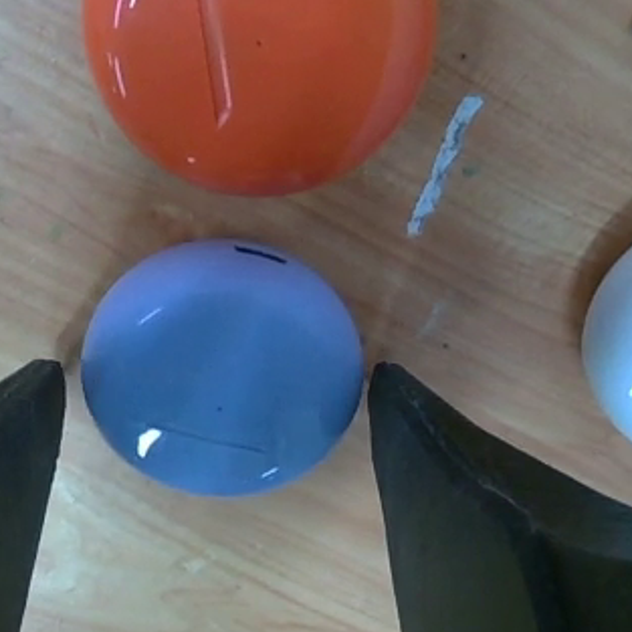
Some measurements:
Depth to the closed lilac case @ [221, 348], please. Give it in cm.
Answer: 12.8
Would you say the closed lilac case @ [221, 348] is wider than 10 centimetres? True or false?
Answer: False.
